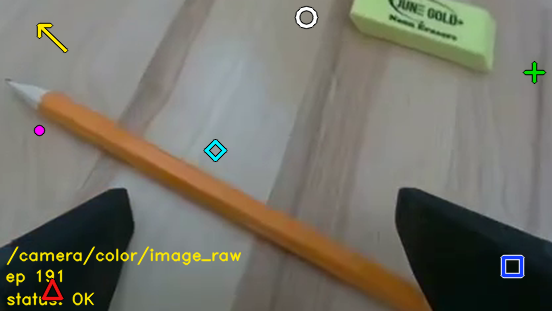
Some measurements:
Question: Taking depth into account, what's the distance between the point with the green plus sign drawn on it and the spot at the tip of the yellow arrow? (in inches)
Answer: 6.2 inches

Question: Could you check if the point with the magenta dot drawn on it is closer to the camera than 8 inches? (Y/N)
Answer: Y

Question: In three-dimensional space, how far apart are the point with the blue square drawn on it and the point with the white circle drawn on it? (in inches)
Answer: 3.7 inches

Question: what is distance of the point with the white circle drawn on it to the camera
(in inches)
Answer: 5.5 inches

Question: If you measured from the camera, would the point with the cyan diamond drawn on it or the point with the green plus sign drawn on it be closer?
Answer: The point with the cyan diamond drawn on it

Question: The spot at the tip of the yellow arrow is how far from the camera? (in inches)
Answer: 4.7 inches

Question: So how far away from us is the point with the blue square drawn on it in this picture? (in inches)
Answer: 3.0 inches

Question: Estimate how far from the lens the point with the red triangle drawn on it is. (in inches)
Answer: 2.7 inches

